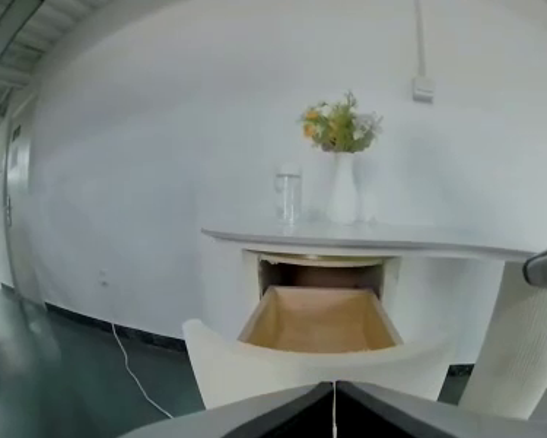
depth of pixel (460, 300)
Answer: 27.1in.
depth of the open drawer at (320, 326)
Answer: 16.6in.
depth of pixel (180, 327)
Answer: 44.2in.
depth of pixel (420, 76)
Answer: 28.7in.
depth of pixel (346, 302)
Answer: 16.0in.
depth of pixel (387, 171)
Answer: 31.4in.
